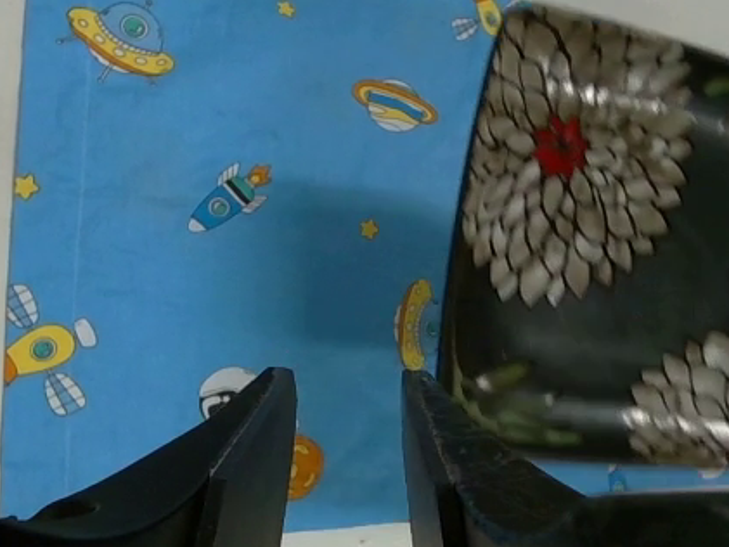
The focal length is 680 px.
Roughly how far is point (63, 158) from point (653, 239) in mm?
292

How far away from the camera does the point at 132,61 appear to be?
366 millimetres

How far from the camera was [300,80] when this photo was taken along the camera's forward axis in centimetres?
40.8

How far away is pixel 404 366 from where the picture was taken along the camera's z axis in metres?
0.41

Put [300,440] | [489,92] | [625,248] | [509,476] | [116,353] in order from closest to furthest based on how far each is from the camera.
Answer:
1. [509,476]
2. [489,92]
3. [625,248]
4. [116,353]
5. [300,440]

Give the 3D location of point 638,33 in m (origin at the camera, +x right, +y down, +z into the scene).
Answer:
(0.120, -0.105, 0.299)

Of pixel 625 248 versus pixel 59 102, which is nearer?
pixel 625 248

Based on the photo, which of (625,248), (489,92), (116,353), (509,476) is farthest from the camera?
(116,353)

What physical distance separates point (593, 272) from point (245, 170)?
19.5 centimetres

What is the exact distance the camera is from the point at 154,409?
34.4 cm

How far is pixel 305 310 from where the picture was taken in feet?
1.27

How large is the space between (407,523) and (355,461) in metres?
0.05

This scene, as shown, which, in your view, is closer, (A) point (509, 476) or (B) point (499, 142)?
(A) point (509, 476)

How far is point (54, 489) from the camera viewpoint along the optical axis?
0.32 metres

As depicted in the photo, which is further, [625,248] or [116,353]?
[116,353]

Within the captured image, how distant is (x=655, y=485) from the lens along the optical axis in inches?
19.12

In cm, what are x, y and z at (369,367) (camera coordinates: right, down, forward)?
(0.3, 5.6, 39.8)

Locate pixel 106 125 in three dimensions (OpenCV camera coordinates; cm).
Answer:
(-13.4, -7.6, 35.5)

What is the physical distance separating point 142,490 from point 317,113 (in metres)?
0.35

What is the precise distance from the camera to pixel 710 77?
1.022 ft

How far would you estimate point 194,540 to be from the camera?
0.239ft

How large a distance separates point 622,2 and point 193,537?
0.58 metres
